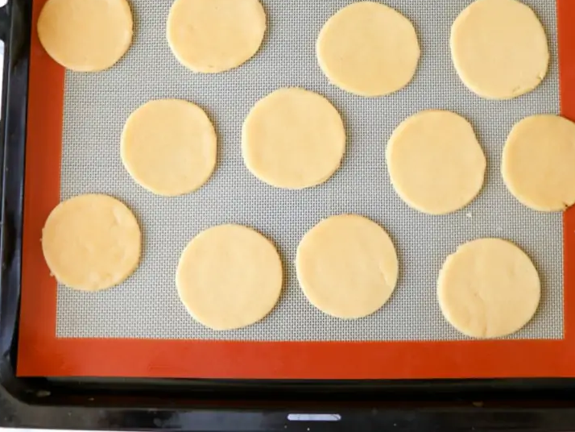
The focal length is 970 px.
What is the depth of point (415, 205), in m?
0.681
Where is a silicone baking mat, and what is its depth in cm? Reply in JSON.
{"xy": [296, 212], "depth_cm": 68.5}
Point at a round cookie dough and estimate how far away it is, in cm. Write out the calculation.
Position in the image: (229, 277)
Endpoints: (183, 302), (275, 251)
Span in the image = sqrt((275 - 183)^2 + (302 - 251)^2) = 105 px
Physical span ≈ 7.4 cm
Distance from the camera = focal length * physical span / span in the image = 970 * 7.4 / 105 = 68.4 cm
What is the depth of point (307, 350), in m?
0.673
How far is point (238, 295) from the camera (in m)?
0.674
